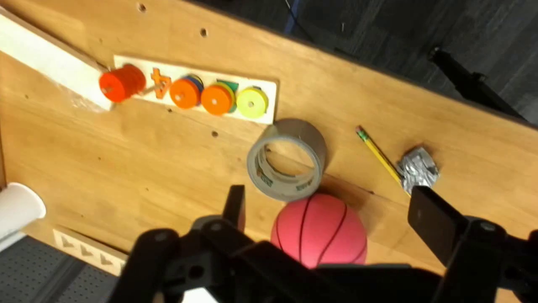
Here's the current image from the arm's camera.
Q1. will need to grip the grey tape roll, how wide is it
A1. Approximately 3.3 inches.

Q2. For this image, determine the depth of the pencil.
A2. Approximately 13.9 inches.

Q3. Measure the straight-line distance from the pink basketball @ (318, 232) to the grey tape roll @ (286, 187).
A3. Approximately 2.9 inches.

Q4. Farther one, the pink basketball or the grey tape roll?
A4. The grey tape roll.

